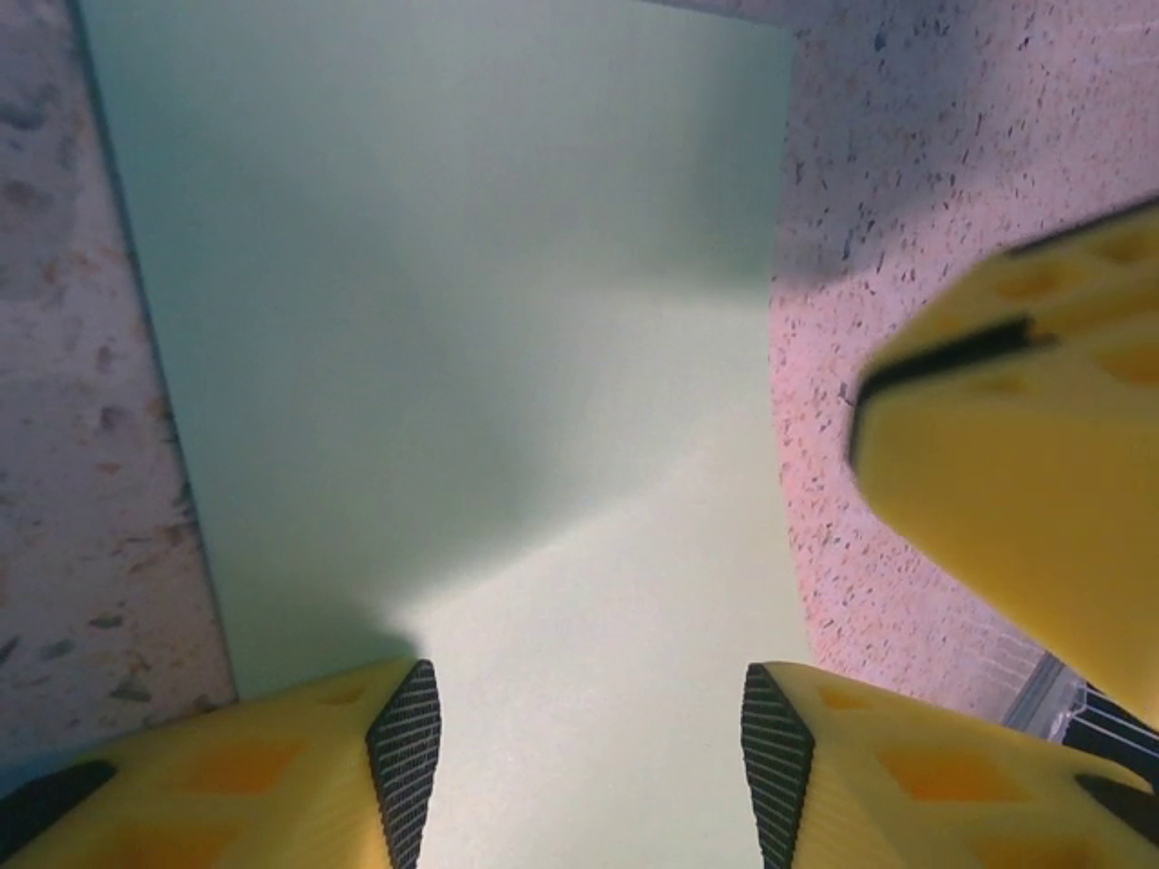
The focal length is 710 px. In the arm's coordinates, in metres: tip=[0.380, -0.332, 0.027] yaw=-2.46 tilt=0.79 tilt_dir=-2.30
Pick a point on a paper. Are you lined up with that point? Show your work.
Paper: at (471, 344)
Going straight down, the gripper lands at: (513, 639)
Error right in the image ≈ -0.005 m
Error up in the image ≈ 0.045 m
Image right, in the arm's axes = (cos(yaw), sin(yaw)) = (cos(-2.46), sin(-2.46)) = (-0.777, -0.630)
Image up, in the arm's axes = (-sin(yaw), cos(yaw)) = (0.630, -0.777)
Move = error right · image right + error up · image up = -0.005 · (-0.777, -0.630) + 0.045 · (0.630, -0.777) = (0.032, -0.032) m
New position = tip + move = (0.380, -0.332) + (0.032, -0.032) = (0.412, -0.364) m
Distance to move = √(0.032² + (-0.032)²) = 0.045 m
Lined up (within 0.02 m)? 0.045 ≥ 0.02, so no
